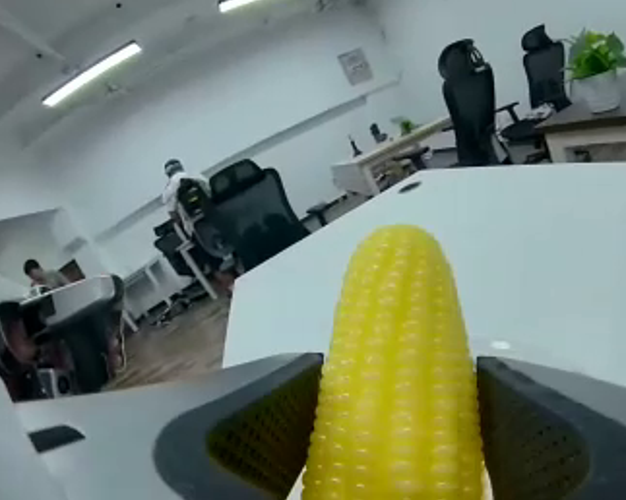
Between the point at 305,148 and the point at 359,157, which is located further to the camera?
the point at 305,148

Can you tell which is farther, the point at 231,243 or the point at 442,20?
the point at 442,20

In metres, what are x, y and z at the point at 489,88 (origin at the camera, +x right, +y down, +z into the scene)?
(0.903, -0.864, 1.219)

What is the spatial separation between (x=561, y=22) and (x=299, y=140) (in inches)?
152.51

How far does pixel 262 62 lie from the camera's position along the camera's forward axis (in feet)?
13.87

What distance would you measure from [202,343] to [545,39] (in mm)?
3886

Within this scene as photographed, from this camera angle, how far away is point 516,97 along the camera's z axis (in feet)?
8.13

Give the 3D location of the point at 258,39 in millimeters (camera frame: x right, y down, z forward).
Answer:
(-1040, -3285, 4127)

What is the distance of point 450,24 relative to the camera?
2737 millimetres

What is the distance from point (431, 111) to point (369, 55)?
4.903 feet

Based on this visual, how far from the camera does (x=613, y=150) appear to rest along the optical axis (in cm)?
148.6

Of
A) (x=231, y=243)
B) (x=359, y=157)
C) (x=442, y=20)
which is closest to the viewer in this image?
(x=231, y=243)

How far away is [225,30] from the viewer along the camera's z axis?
3.86 metres

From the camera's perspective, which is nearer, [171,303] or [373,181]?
[373,181]

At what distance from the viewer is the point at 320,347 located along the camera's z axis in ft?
1.18

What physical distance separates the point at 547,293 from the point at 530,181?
10.98 inches

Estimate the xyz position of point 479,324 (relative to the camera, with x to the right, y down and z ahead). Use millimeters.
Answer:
(150, 74, 241)

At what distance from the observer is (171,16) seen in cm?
312.9

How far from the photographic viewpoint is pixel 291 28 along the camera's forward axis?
13.536 feet

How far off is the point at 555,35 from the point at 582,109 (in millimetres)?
2341

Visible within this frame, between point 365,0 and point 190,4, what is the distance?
2.94m

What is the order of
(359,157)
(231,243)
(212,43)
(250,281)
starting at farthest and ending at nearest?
(212,43)
(359,157)
(231,243)
(250,281)

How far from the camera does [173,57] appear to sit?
156.33 inches
